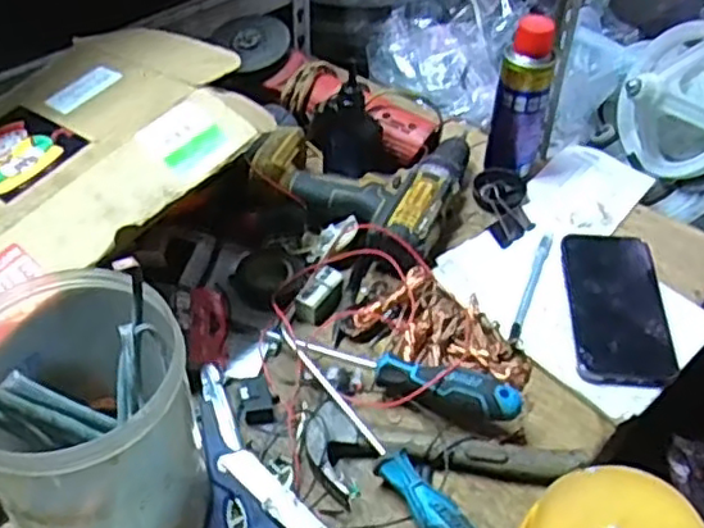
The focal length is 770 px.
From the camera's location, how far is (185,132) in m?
0.580

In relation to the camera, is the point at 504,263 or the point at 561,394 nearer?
the point at 561,394

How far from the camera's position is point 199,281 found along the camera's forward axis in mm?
703

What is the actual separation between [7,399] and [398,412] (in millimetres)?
299

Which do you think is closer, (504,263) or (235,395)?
(235,395)

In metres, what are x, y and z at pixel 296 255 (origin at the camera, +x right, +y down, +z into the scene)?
(-0.052, -0.008, 0.731)

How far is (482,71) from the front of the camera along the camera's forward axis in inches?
38.18

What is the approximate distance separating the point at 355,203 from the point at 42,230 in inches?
11.77

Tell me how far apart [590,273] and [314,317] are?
25.1cm

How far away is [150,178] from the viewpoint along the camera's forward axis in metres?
0.556

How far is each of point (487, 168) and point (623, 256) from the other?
0.182 meters

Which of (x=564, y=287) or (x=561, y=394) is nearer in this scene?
(x=561, y=394)

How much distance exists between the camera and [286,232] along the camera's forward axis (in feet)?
2.390

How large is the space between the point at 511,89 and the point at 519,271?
0.603 feet

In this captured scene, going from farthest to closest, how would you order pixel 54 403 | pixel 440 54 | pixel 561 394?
pixel 440 54
pixel 561 394
pixel 54 403

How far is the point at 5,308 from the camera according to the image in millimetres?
473

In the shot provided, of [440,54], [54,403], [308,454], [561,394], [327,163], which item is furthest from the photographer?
[440,54]

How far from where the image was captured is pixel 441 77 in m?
0.939

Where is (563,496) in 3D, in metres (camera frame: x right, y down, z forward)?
(0.137, 0.150, 0.504)

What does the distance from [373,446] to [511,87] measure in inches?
15.13

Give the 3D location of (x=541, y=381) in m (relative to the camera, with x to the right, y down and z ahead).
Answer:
(0.157, 0.097, 0.643)

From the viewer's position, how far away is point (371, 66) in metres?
0.969

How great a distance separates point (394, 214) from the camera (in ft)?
2.304
